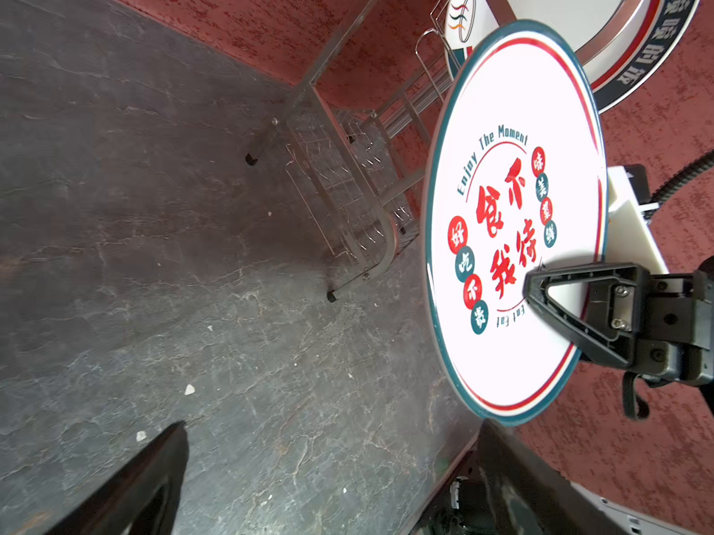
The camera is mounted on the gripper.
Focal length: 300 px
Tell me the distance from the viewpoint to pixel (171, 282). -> Depth: 29.7 cm.
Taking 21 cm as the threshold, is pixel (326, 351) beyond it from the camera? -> Yep
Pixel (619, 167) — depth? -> 23.7 cm from the camera.
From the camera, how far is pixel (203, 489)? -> Looks like 25.7 cm.
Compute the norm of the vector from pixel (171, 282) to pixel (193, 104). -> My estimate is 25.2 cm.
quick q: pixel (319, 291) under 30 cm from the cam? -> Nope
